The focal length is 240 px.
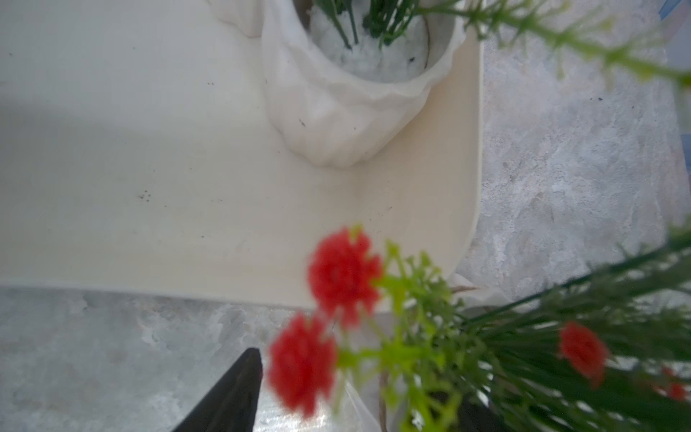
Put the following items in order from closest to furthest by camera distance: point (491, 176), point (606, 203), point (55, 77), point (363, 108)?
1. point (363, 108)
2. point (55, 77)
3. point (491, 176)
4. point (606, 203)

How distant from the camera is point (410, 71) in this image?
118 mm

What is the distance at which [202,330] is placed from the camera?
143 mm

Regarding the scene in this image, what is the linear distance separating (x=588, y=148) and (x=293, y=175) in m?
0.30

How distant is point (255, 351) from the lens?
8.9cm

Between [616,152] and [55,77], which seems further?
[616,152]

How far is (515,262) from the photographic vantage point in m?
0.21

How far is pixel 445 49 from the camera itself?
106mm

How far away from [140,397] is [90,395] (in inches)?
0.91

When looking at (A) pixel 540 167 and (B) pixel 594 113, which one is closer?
(A) pixel 540 167

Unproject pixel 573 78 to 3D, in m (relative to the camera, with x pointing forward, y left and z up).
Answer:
(0.251, -0.243, 0.137)

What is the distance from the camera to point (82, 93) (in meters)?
0.13

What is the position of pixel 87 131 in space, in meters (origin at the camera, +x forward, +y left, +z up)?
(0.133, 0.140, 0.046)

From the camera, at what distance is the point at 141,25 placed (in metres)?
0.14

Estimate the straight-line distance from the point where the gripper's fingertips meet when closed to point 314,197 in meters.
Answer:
0.10

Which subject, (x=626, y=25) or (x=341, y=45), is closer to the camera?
(x=341, y=45)

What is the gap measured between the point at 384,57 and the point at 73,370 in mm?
217

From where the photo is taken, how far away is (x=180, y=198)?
0.470 feet

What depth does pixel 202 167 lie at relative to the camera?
14.8 cm

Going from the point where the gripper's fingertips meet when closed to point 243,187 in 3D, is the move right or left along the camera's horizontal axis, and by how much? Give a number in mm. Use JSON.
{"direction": "left", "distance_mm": 62}

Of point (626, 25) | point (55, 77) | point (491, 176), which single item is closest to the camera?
point (55, 77)

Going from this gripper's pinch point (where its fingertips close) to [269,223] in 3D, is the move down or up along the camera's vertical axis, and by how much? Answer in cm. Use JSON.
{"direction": "up", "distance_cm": 4.8}

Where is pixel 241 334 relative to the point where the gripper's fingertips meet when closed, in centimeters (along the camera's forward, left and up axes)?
(5.3, 6.1, -1.6)

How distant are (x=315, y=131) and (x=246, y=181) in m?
0.06

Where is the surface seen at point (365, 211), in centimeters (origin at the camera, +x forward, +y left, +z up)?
(17.5, -1.7, 0.5)

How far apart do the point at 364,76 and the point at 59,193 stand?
169mm

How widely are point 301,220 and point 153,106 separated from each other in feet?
0.35
